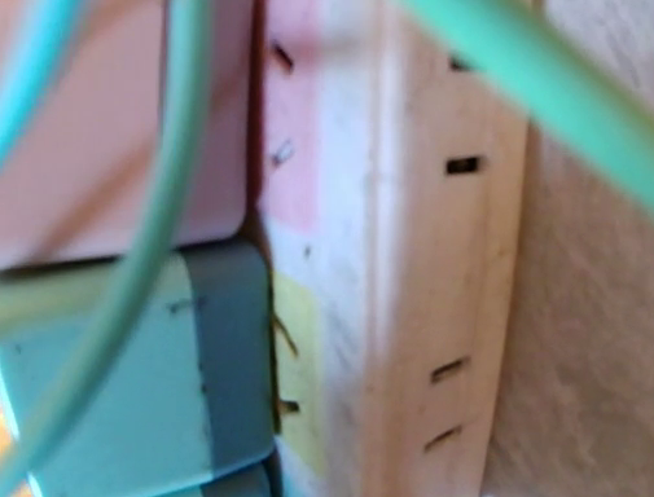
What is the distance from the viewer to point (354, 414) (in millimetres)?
73

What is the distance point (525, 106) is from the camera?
69 mm

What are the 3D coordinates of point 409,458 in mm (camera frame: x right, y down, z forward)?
(12, 31, 77)

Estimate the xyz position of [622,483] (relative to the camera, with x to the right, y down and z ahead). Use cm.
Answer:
(4.5, 3.7, 7.0)

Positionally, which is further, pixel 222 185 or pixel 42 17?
pixel 222 185

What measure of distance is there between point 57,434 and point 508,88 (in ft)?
0.26

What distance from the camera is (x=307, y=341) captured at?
7.9 cm

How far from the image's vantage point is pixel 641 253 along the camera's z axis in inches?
2.48

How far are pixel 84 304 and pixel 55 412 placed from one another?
1.7cm

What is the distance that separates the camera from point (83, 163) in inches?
2.73

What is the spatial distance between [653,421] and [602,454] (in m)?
0.01

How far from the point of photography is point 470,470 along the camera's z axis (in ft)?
0.29

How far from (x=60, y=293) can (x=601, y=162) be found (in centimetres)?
7.5

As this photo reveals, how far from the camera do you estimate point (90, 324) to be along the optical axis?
7.1cm

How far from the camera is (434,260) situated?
0.223ft

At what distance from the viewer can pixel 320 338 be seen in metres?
0.08

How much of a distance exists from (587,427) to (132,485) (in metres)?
0.07

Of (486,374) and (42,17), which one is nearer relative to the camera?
(42,17)

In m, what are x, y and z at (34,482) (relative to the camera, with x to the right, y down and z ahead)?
(-0.048, 0.037, 0.072)

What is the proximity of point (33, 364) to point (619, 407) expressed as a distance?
0.279 ft
